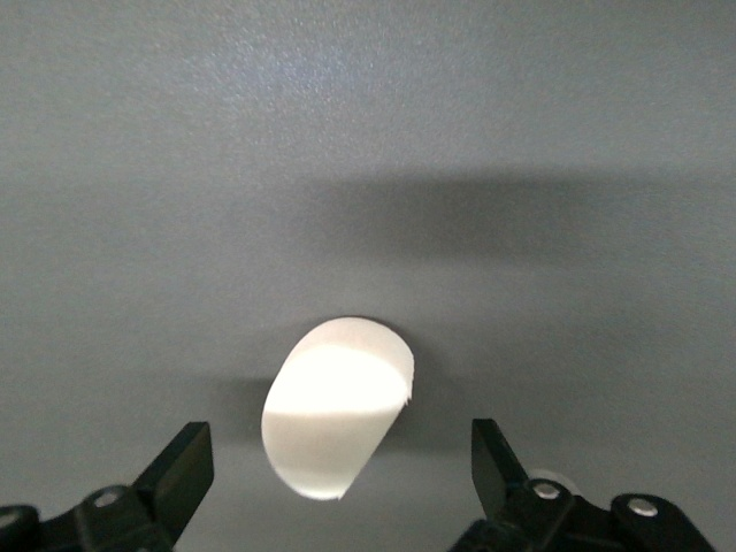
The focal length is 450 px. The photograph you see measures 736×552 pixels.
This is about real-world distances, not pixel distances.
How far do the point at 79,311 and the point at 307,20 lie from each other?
0.481 feet

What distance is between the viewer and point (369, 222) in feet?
0.55

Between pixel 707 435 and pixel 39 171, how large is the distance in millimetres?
288

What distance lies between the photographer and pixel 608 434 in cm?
18.7

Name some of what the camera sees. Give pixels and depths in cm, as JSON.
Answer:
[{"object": "bun", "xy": [336, 405], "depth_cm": 14.7}]

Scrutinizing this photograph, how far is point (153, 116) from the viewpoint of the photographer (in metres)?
0.16

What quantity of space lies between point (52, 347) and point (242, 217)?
0.346ft

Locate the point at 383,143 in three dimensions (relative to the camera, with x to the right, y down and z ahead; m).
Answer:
(0.004, -0.049, 0.159)

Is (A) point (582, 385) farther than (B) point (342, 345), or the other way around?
(A) point (582, 385)

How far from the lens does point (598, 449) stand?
0.19 meters

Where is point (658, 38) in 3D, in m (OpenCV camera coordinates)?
(0.094, -0.079, 0.144)

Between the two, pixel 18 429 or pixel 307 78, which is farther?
pixel 18 429

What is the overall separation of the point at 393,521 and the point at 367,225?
13.9cm

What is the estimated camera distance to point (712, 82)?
0.483 feet

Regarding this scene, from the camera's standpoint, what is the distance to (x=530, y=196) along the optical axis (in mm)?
161

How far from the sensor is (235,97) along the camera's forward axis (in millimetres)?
157

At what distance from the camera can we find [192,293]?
18.0cm

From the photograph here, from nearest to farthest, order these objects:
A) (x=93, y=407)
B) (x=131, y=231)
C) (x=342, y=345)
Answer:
(x=342, y=345) → (x=131, y=231) → (x=93, y=407)
